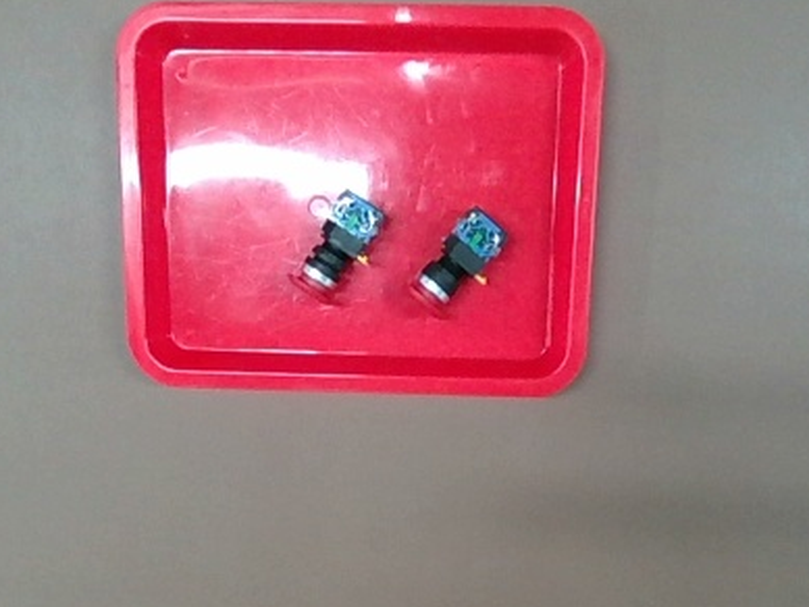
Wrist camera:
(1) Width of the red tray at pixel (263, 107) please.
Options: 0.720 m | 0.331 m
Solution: 0.331 m
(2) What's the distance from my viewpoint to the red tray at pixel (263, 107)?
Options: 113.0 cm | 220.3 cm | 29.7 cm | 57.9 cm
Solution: 57.9 cm
